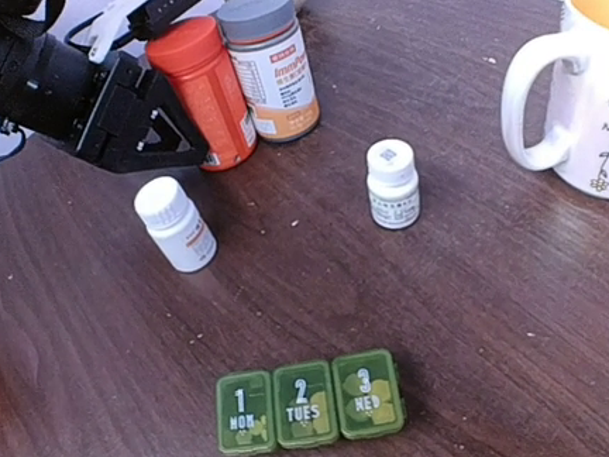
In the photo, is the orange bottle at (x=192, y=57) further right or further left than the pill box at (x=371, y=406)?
Left
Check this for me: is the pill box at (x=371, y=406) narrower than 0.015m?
No
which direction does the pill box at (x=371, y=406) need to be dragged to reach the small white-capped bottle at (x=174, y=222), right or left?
Left
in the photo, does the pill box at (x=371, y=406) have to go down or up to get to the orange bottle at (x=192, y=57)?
Up
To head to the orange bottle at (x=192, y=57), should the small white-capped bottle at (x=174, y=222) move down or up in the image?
Up
